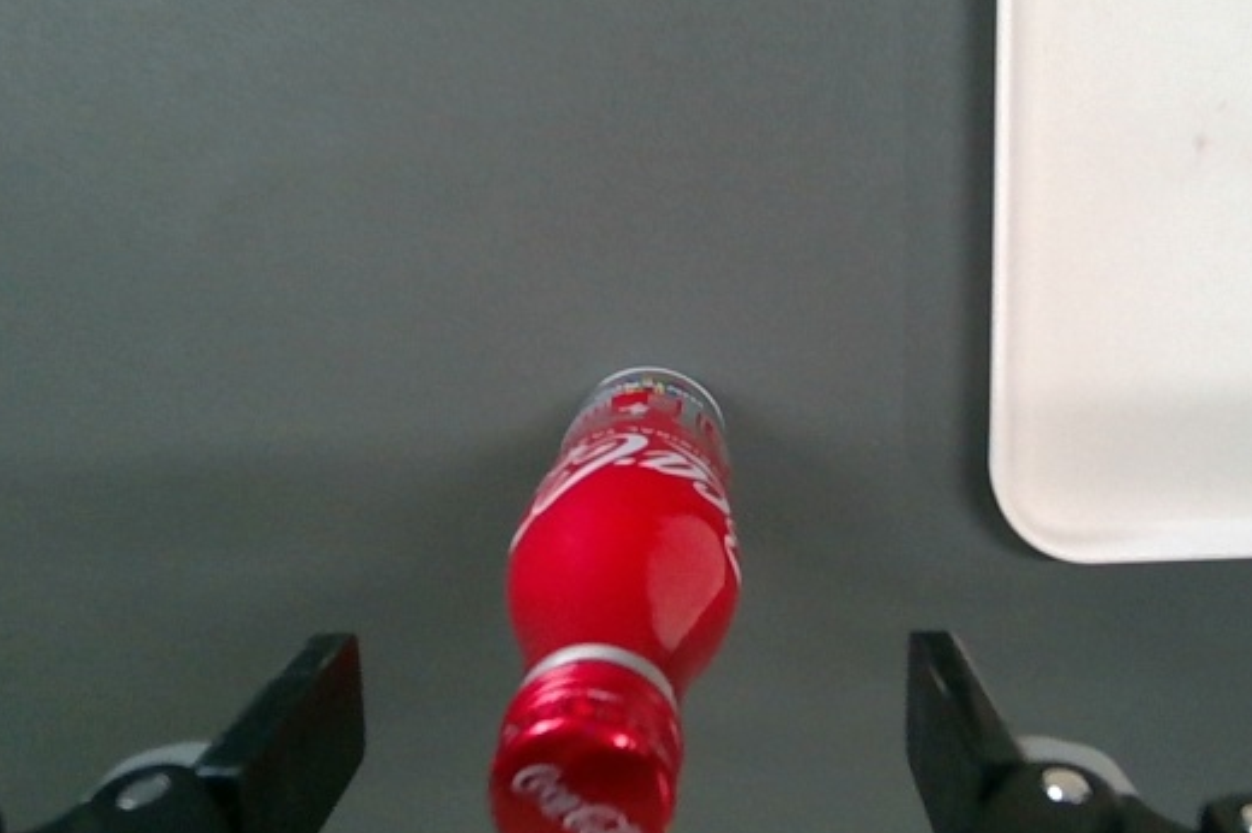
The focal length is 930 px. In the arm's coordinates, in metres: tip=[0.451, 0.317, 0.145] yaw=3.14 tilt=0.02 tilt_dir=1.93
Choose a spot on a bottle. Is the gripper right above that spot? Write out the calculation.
Bottle: at (619, 627)
Going straight down, the gripper lands at: (624, 649)
Offset right in the image ≈ -0.001 m
Offset up in the image ≈ 0.001 m
Image right, in the arm's axes = (cos(yaw), sin(yaw)) = (cos(3.14), sin(3.14)) = (-1.000, 0.002)
Image up, in the arm's axes = (-sin(yaw), cos(yaw)) = (-0.002, -1.000)
Move = offset right × image right + offset up × image up = -0.001 × (-1.000, 0.002) + 0.001 × (-0.002, -1.000) = (0.001, -0.001) m
Goal = tip + move = (0.451, 0.317) + (0.001, -0.001) = (0.452, 0.316) m
Distance to move = √(0.001² + (-0.001)²) = 0.001 m
Lined up (within 0.02 m)? 0.001 < 0.02, so yes
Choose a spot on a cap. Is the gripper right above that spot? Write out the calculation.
Cap: at (586, 790)
Going straight down, the gripper lands at: (624, 649)
Offset right in the image ≈ -0.004 m
Offset up in the image ≈ -0.008 m
Image right, in the arm's axes = (cos(yaw), sin(yaw)) = (cos(3.14), sin(3.14)) = (-1.000, 0.002)
Image up, in the arm's axes = (-sin(yaw), cos(yaw)) = (-0.002, -1.000)
Move = offset right × image right + offset up × image up = -0.004 × (-1.000, 0.002) + (-0.008) × (-0.002, -1.000) = (0.004, 0.008) m
Goal = tip + move = (0.451, 0.317) + (0.004, 0.008) = (0.455, 0.325) m
Distance to move = √(0.004² + 0.008²) = 0.009 m
Lined up (within 0.02 m)? 0.009 < 0.02, so yes
